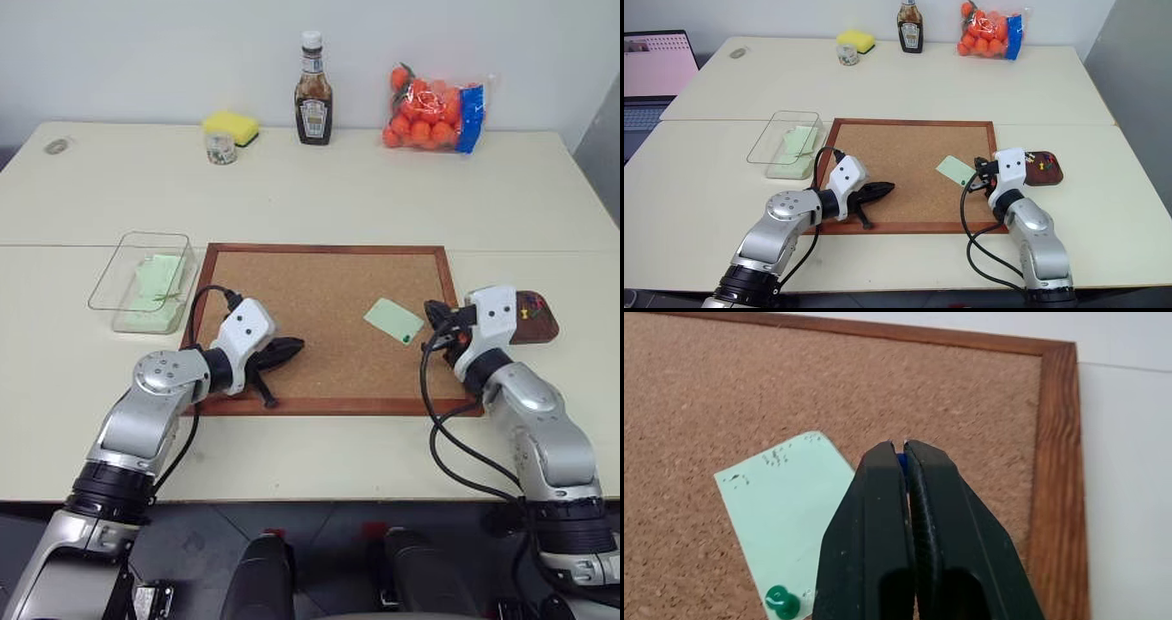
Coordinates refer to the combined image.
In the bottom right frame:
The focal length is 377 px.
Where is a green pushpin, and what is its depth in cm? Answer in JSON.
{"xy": [785, 603], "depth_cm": 11.0}
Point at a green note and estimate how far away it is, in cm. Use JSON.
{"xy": [790, 511], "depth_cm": 14.3}
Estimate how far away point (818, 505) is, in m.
0.144
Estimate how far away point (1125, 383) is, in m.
0.205
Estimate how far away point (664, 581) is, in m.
0.125
